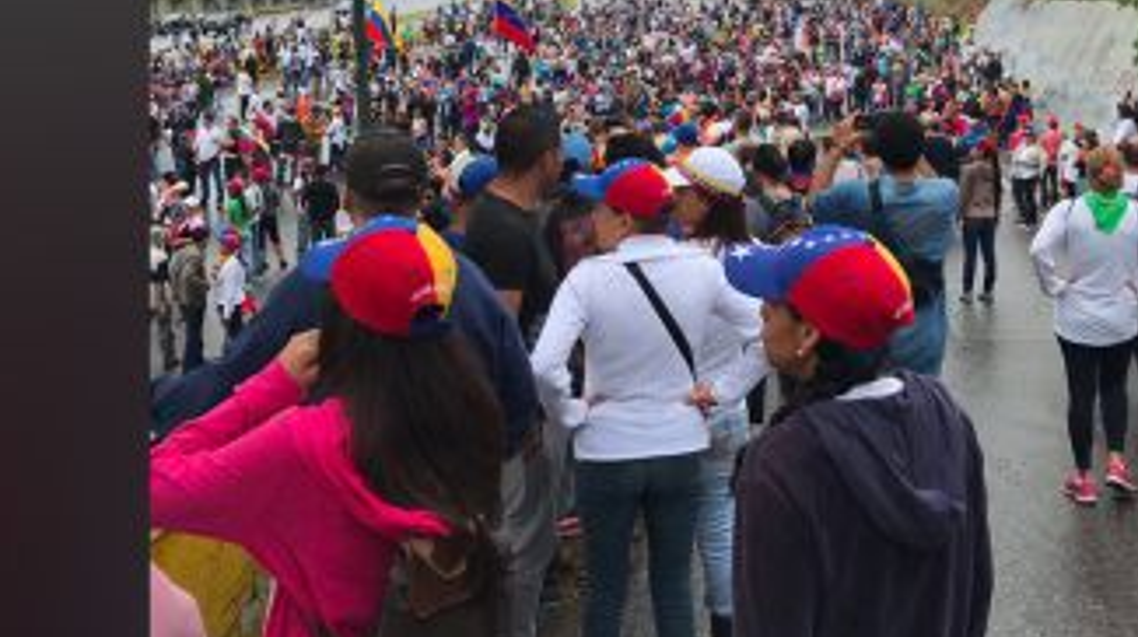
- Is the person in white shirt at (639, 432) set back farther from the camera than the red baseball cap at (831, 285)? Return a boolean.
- true
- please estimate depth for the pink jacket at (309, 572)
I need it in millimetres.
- About 2340 millimetres.
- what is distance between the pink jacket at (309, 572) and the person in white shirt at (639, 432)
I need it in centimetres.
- About 140.8 centimetres.
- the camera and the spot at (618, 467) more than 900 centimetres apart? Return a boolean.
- false
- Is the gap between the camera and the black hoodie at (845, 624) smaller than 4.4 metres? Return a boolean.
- true
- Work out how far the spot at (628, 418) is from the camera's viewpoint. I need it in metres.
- 3.689 metres or so.
